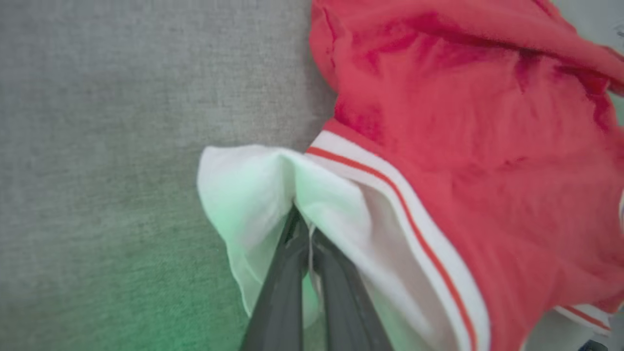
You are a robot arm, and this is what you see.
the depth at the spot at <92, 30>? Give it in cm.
The spot at <92, 30> has a depth from the camera of 12.9 centimetres.

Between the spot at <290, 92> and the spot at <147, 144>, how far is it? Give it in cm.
The 3D distance between the spot at <147, 144> and the spot at <290, 92> comes to 8.4 centimetres.

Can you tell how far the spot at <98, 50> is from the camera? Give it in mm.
In this image, the depth of the spot at <98, 50> is roughly 126 millimetres.

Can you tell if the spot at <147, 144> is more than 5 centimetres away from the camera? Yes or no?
Yes.

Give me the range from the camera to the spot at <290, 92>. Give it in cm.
Looking through the camera, the spot at <290, 92> is about 15.1 centimetres away.

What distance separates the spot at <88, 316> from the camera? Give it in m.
The estimated depth of the spot at <88, 316> from the camera is 0.098 metres.

